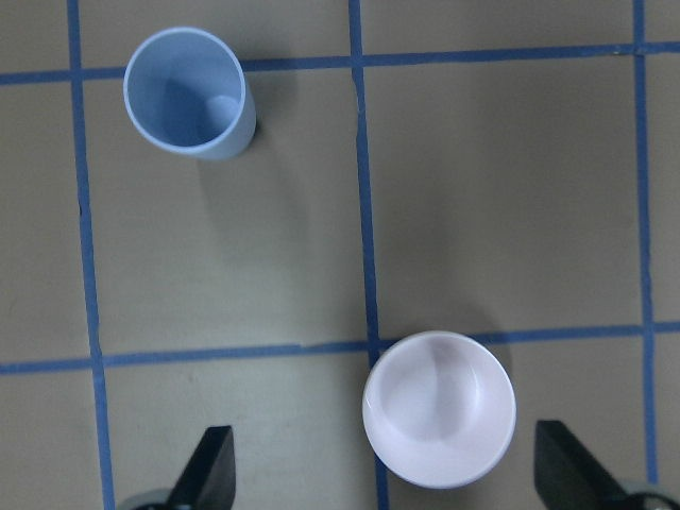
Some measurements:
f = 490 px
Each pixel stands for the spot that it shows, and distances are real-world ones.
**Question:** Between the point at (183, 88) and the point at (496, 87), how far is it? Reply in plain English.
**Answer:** roughly 26.2 cm

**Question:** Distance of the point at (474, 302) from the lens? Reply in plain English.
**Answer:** I'd say 43.3 cm.

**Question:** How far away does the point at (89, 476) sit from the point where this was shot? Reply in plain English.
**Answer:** Around 43.8 cm.

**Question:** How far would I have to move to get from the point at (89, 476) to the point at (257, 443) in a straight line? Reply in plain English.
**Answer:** It's about 15.3 cm.

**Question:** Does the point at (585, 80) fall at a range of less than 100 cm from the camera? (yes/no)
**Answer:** yes

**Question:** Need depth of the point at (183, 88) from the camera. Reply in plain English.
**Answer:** Roughly 39.7 cm.

